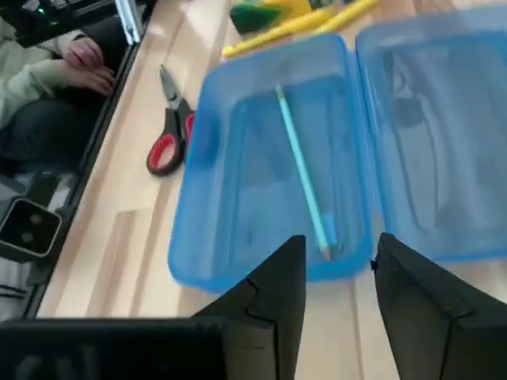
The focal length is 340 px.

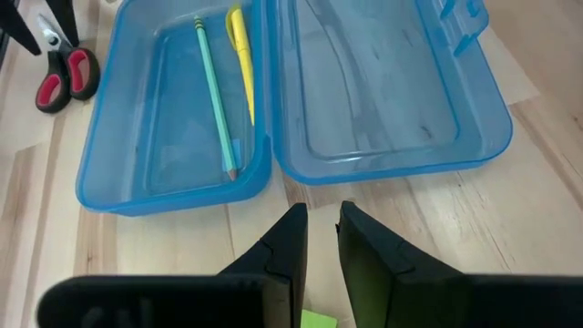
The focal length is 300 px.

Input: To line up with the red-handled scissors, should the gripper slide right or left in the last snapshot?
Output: left
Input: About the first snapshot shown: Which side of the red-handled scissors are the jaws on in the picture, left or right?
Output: right
